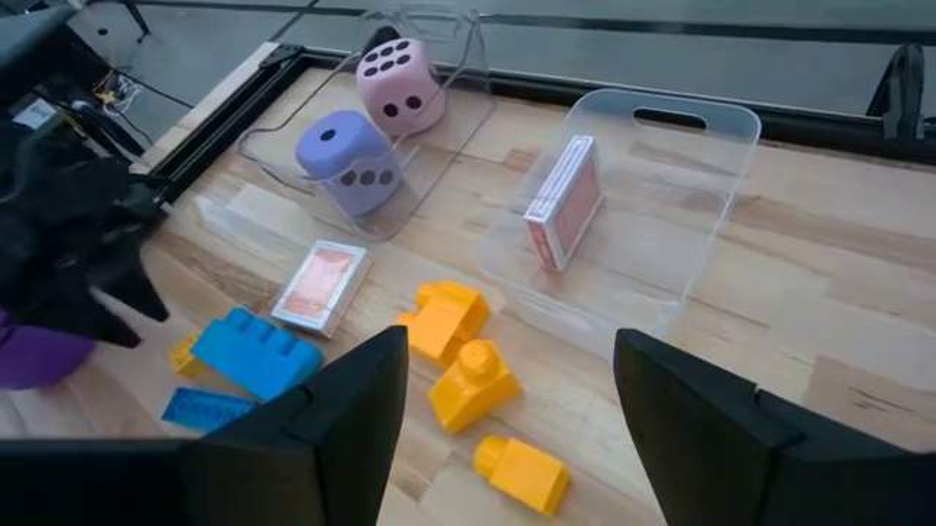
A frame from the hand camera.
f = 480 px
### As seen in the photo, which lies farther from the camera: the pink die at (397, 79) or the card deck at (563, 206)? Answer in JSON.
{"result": "pink die"}

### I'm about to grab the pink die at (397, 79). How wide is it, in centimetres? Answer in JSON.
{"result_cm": 8.5}

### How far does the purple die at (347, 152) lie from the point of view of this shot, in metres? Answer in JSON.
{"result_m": 0.458}

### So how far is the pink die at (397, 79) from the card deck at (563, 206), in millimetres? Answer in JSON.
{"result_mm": 259}

